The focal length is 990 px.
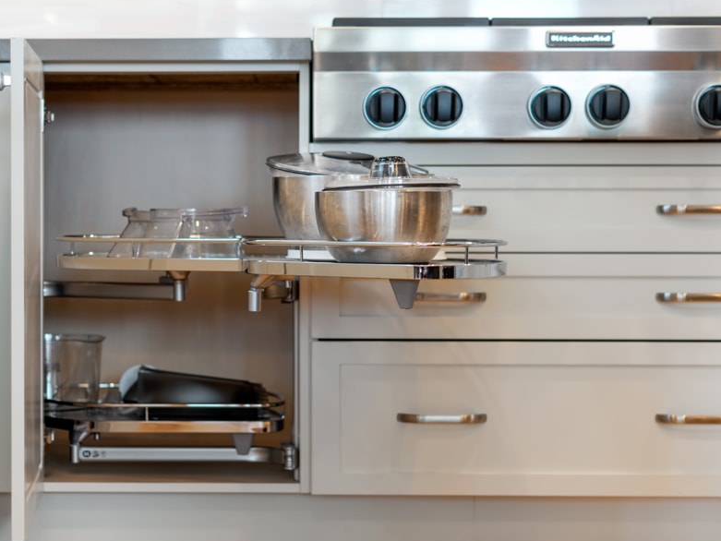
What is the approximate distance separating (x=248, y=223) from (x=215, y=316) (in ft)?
0.73

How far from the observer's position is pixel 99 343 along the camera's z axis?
202 centimetres

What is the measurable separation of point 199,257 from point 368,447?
0.46 metres

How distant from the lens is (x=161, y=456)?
1.84 meters

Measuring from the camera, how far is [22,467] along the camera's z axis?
1.39m

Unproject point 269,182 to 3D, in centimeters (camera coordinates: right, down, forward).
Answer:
(-21, -20, 223)

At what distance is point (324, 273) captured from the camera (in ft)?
3.89

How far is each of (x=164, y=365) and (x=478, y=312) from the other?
827mm

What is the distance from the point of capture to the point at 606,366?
1750 millimetres

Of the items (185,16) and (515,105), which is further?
(185,16)

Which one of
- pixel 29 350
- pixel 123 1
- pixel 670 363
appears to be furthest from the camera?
pixel 123 1

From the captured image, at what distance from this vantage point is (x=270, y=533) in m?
1.81

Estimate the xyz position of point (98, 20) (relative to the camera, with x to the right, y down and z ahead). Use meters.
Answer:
(-0.58, -0.56, 2.22)

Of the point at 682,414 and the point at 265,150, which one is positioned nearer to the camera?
the point at 682,414

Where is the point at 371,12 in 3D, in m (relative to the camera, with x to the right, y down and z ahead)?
(0.02, -0.58, 2.24)

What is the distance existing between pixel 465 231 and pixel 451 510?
20.2 inches

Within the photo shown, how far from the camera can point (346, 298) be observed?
1.75m

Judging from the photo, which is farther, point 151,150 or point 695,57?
point 151,150

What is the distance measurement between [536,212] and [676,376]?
15.0 inches

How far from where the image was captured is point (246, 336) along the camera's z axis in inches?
88.3

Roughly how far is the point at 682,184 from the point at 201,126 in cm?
106

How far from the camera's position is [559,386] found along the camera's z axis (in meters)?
1.75

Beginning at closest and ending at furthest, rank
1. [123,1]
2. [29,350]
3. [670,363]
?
[29,350] < [670,363] < [123,1]
